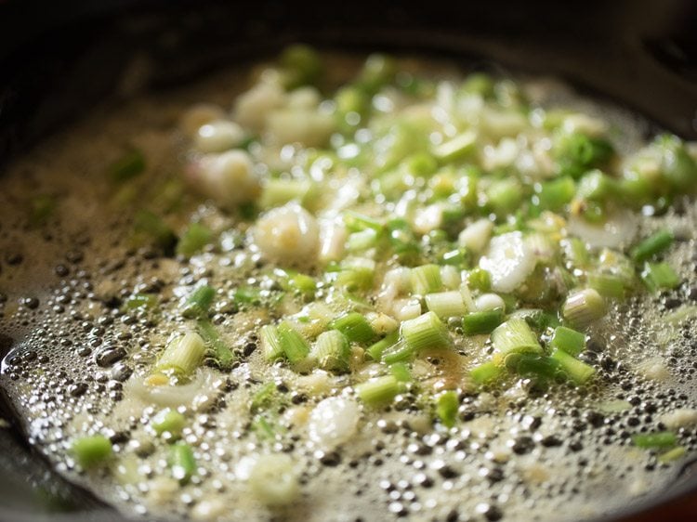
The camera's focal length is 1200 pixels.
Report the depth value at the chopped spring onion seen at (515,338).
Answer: 223 mm
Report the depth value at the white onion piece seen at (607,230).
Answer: 249 mm
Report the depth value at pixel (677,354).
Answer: 228 mm
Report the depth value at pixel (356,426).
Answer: 214 mm
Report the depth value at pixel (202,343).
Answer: 227 mm
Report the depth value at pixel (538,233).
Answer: 243 mm
